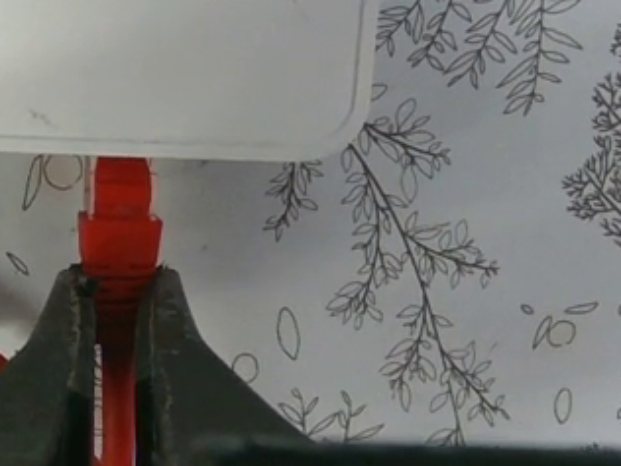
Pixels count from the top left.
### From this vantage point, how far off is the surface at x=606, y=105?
18.3 centimetres

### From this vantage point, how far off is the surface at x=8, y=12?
11.8 centimetres

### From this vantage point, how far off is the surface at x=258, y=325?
17.5 centimetres

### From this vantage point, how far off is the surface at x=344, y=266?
17.7 centimetres

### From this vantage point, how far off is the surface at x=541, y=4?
17.4 centimetres

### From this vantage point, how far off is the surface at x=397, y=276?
18.1 centimetres

